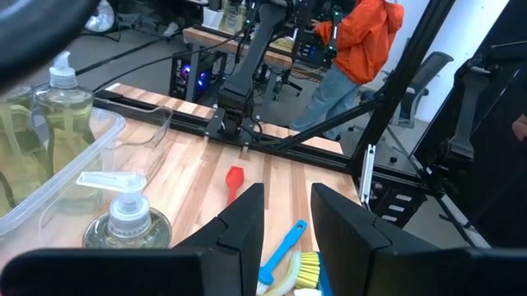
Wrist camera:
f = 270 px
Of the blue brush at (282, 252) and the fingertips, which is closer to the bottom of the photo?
The blue brush at (282, 252) is closer to the bottom edge than the fingertips.
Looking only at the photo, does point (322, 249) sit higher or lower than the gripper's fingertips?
In the photo, point (322, 249) appears lower than the gripper's fingertips.
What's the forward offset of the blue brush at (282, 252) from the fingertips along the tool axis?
Looking down the gripper's axis, the fingertips are behind the blue brush at (282, 252) by 28.1 centimetres.
